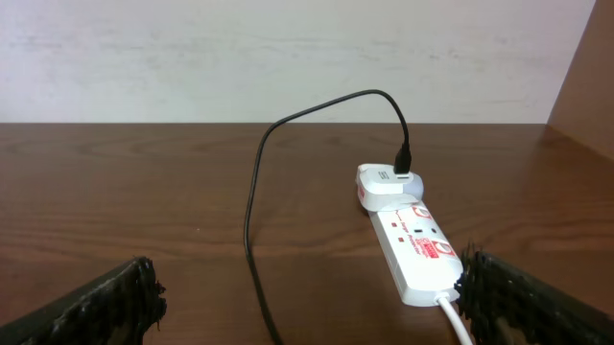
**I want to know how far point (178, 117) is from the camera. Use a full sentence.**
The z-distance from the camera to point (178, 117) is 60.1 centimetres.

**What's the camera's distance to point (53, 103)? Use a full sentence.**
Point (53, 103) appears at a camera distance of 57.6 centimetres.

**Give me the range from the camera to point (285, 80). Use a full sentence.**
Point (285, 80) is at a depth of 57.5 centimetres.

**Please report the distance between the lens and point (20, 243). Use a full sentence.**
Relative to the camera, point (20, 243) sits at a depth of 32.8 centimetres.

